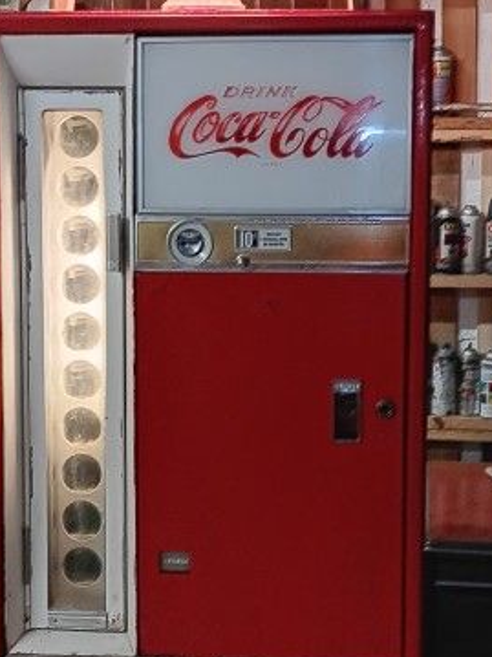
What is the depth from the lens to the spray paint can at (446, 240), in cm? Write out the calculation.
Edge pixels: (448, 206), (448, 273)
Actual size parallel to the image plane ≈ 20.9 cm
Apparent size = 273 − 206 = 67 px
Focal length ≈ 1400 px
Depth = focal length × actual size ÷ apparent size = 1400 × 20.9 ÷ 67 = 436.7 cm
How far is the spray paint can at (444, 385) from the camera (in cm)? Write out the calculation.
Edge pixels: (445, 343), (442, 417)
Actual size parallel to the image plane ≈ 23.1 cm
Apparent size = √((445 − 442)² + (417 − 343)²) = 74 px
Depth = focal length × actual size ÷ apparent size = 1400 × 23.1 ÷ 74 = 437.0 cm
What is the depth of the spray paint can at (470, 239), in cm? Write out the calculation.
Edge pixels: (472, 205), (472, 274)
Actual size parallel to the image plane ≈ 21.2 cm
Apparent size = 274 − 205 = 69 px
Depth = focal length × actual size ÷ apparent size = 1400 × 21.2 ÷ 69 = 430.1 cm
